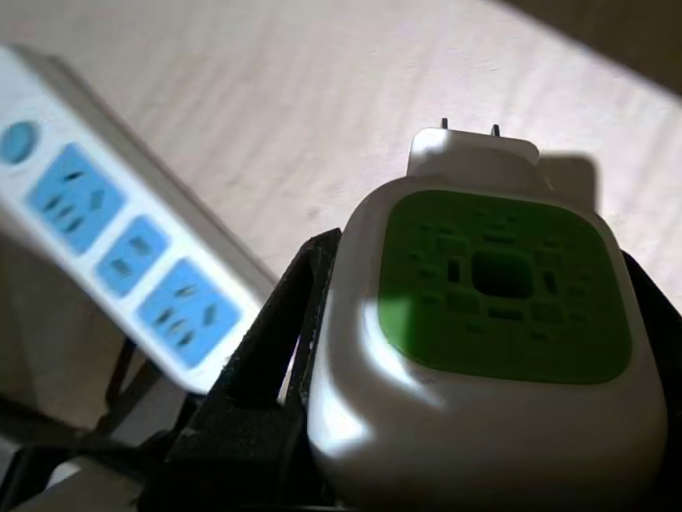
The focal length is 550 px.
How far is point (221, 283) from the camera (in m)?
0.23
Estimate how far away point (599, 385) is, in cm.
7.5
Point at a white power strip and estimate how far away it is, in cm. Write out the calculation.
Location: (124, 230)
Endpoints: (55, 261), (156, 161)
Size in pixels = sqrt((156 - 55)^2 + (261 - 161)^2) = 142 px
Physical size: about 6.2 cm
Depth = focal length * physical size / size in pixels = 550 * 6.2 / 142 = 24.0 cm
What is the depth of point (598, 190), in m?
0.23
